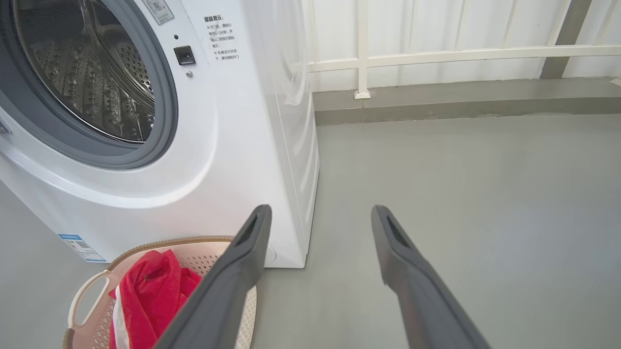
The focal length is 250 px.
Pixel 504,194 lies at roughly 729 millimetres from the camera.
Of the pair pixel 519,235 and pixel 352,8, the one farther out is pixel 352,8.
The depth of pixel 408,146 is 1011 millimetres.
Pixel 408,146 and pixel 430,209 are 366 millimetres apart.
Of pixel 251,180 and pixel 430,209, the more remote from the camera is pixel 430,209.
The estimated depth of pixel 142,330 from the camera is 390 millimetres.
